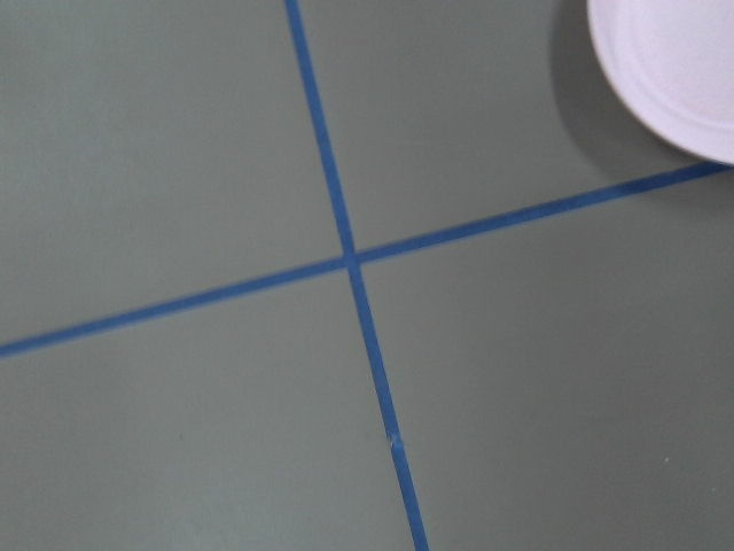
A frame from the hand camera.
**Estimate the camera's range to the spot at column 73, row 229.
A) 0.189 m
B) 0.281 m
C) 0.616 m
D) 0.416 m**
D) 0.416 m

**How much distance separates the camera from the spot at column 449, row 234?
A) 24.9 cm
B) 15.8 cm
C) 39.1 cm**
C) 39.1 cm

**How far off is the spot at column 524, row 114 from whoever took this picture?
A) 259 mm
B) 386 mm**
B) 386 mm

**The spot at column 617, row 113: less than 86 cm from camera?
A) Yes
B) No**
A) Yes

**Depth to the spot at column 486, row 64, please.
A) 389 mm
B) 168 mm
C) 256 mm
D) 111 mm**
A) 389 mm

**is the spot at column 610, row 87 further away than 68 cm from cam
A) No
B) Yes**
A) No

